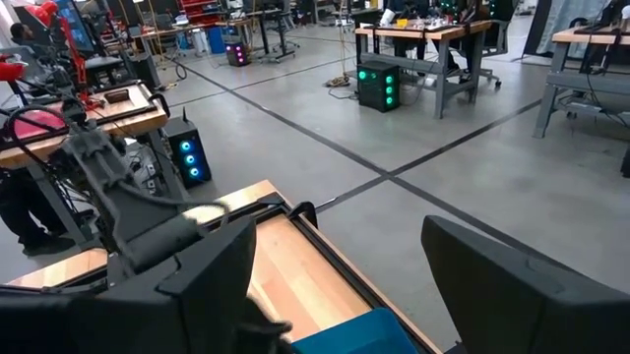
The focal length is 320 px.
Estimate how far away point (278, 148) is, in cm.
315.0
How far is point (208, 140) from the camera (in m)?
3.540
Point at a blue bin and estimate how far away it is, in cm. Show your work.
Pixel: (215, 40)
Endpoints: (212, 27), (218, 53)
Apparent size = √((218 − 212)² + (53 − 27)²) = 27 px
True size ≈ 52.2 cm
Distance from the camera = focal length × true size / apparent size = 320 × 52.2 / 27 = 618.7 cm
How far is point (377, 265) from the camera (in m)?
1.765
